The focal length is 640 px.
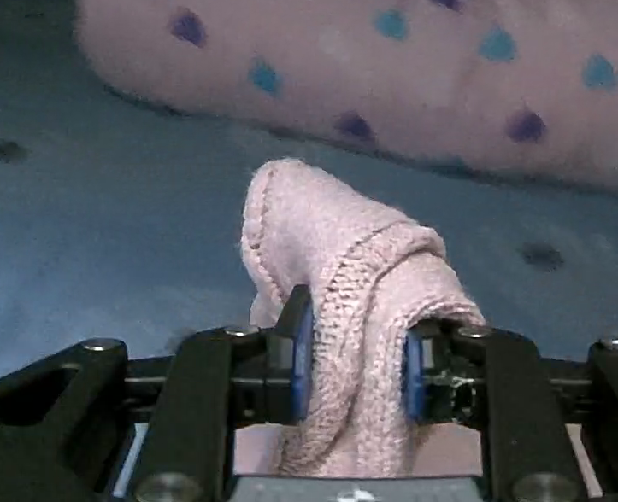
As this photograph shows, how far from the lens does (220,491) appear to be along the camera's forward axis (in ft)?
0.227

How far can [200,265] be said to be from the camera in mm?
577

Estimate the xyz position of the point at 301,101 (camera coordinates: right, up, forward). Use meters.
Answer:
(-0.010, 0.182, 0.766)

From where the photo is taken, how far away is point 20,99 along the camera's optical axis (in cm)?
86.7

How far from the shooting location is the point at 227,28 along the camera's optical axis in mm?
748

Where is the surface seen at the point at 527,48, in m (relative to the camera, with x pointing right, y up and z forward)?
(0.258, 0.235, 0.695)

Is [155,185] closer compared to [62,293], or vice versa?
[62,293]

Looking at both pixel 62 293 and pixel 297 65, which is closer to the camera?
pixel 62 293

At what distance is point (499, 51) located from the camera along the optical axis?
0.701 meters

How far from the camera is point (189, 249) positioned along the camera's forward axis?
59.7cm

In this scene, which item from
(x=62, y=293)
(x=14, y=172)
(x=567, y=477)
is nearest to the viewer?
(x=567, y=477)

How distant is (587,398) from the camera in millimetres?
93

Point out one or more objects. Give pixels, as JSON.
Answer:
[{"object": "pink sweater", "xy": [351, 275]}]

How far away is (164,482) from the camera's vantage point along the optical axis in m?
0.069

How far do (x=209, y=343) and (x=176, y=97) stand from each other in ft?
2.525

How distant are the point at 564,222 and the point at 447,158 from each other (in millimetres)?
166

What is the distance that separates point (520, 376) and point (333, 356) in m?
0.052

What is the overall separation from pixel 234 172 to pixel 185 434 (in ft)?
2.218
